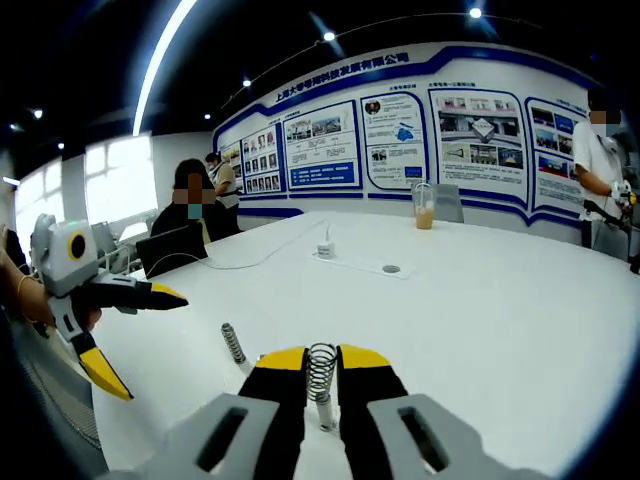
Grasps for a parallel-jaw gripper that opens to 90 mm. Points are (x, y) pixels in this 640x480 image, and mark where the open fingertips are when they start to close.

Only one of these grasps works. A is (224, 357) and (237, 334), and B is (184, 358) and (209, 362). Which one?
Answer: A

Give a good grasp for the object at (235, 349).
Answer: [[225, 356], [241, 335]]

